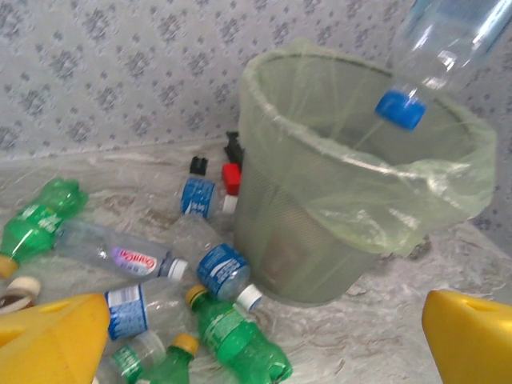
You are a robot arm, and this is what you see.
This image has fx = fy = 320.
Towing the blue-label bottle at (224, 272) and the thin liner away from the lens together, is the blue-label bottle at (224, 272) the trailing one?
=> no
Going left to right through the image, is the thin liner the first of the thin liner and the blue-label bottle at (224, 272) you would count?
=> no
Would a gripper entering from the right border of the photo reach the thin liner sooner than one entering from the left border?
=> yes
